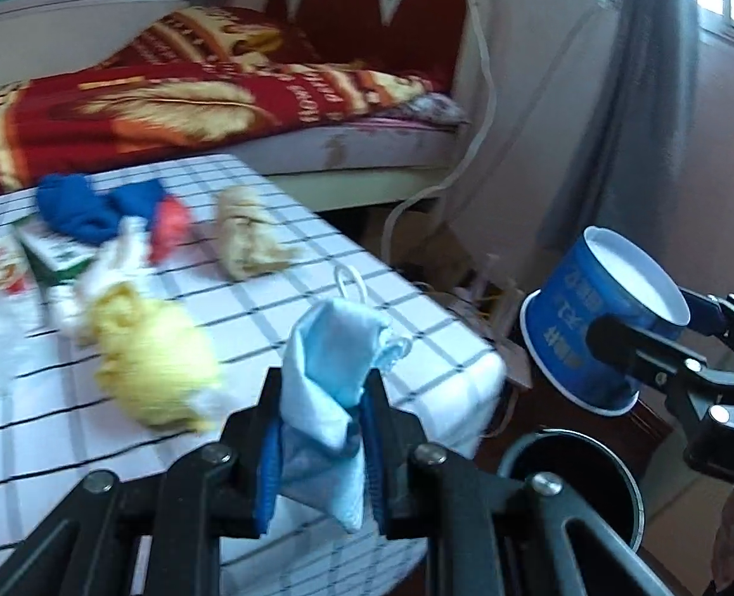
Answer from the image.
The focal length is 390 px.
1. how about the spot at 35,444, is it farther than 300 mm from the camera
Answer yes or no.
No.
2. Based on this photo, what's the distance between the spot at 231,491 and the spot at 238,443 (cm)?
1.5 cm.
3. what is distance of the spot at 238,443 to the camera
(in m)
0.082 m.
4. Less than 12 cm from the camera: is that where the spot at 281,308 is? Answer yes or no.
No.
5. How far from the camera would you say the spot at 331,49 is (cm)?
126.4 cm.
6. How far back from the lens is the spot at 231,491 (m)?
0.068 m.
